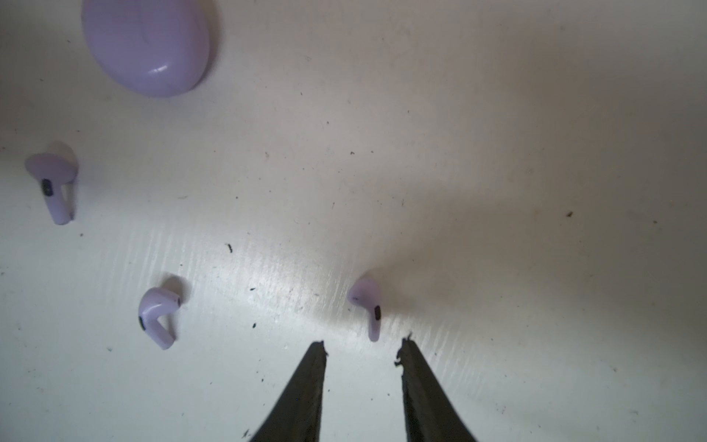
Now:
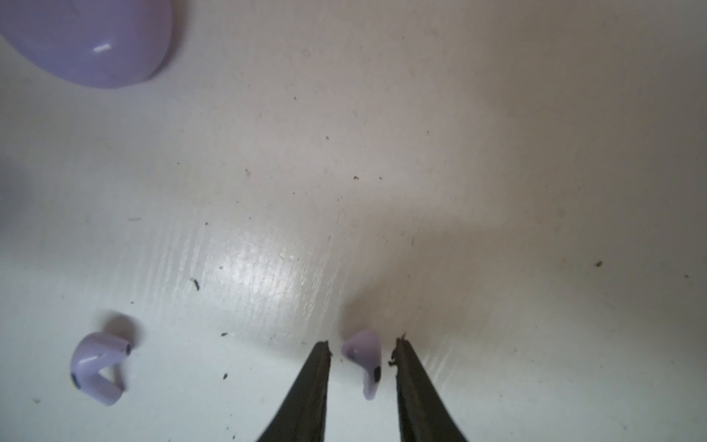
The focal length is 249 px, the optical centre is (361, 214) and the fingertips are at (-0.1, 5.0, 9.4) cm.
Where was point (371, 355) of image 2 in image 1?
[372, 297]
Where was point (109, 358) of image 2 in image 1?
[166, 307]
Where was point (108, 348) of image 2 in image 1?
[165, 298]
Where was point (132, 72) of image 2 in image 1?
[181, 84]
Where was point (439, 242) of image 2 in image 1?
[425, 202]
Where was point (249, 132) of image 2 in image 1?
[267, 122]
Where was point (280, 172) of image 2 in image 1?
[292, 152]
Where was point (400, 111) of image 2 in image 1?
[385, 97]
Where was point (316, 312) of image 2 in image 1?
[326, 267]
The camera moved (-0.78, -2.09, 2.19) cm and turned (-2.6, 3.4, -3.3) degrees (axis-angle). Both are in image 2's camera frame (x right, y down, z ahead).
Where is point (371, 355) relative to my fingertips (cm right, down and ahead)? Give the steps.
In image 1: (372, 297)
Lens distortion: small
Corrected for the turn = (372, 297) rotated by (2.6, -3.4, 3.3) degrees = (353, 285)
Parallax in y = 285 - 355 = -70 px
Pixels from centre = 285 - 214 = 71 px
Depth = (focal length * move down - pixels from centre * move ahead) / parallax = (249 * (-2.09) - 71 * 2.19) / (-70) = (-520.41 - 155.49) / (-70) = -675.9 / (-70) = 9.7 cm
Right of the camera: about 0.4 cm
Down from the camera: about 5.1 cm
From the fingertips = (right, down, depth) - fingertips = (0.4, 5.1, 9.7) - (-0.1, 5.0, 9.4) = (0.5, 0.1, 0.3) cm
Is that point where the fingertips would close? yes
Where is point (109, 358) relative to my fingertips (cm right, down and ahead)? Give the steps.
In image 1: (166, 307)
Lens distortion: small
Corrected for the turn = (166, 307) rotated by (2.6, -3.4, 3.3) degrees = (139, 287)
Parallax in y = 287 - 358 = -71 px
Pixels from centre = 287 - 214 = 73 px
Depth = (focal length * move down - pixels from centre * move ahead) / parallax = (249 * (-2.09) - 73 * 2.19) / (-71) = (-520.41 - 159.87) / (-71) = -680.28 / (-71) = 9.6 cm
Right of the camera: about -9.8 cm
Down from the camera: about 5.2 cm
From the fingertips = (right, down, depth) - fingertips = (-9.8, 5.2, 9.6) - (-0.1, 5.0, 9.4) = (-9.7, 0.2, 0.2) cm
Is that point where the fingertips would close? no
